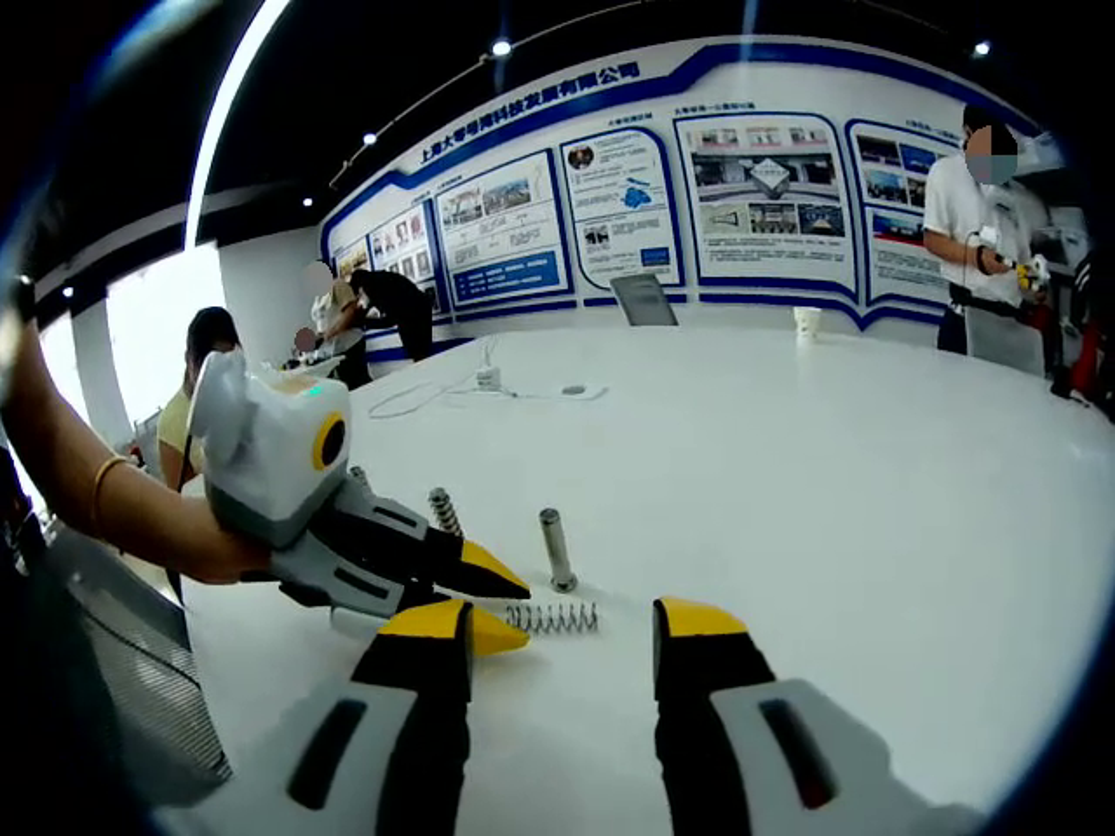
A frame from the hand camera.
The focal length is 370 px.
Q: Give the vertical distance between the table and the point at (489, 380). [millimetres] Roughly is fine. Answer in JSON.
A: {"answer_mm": 21}
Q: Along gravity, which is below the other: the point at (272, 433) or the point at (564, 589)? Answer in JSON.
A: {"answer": "point at (564, 589)"}
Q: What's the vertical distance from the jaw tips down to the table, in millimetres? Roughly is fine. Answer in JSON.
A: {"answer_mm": 69}
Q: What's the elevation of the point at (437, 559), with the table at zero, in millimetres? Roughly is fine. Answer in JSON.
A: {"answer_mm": 47}
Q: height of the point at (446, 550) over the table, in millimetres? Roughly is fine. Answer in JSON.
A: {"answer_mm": 49}
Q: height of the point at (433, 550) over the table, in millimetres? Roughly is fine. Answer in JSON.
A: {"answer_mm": 51}
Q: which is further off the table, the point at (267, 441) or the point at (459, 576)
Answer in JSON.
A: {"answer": "point at (267, 441)"}
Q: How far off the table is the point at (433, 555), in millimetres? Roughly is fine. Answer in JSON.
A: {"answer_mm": 49}
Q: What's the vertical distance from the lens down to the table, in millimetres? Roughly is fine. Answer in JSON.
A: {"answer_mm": 176}
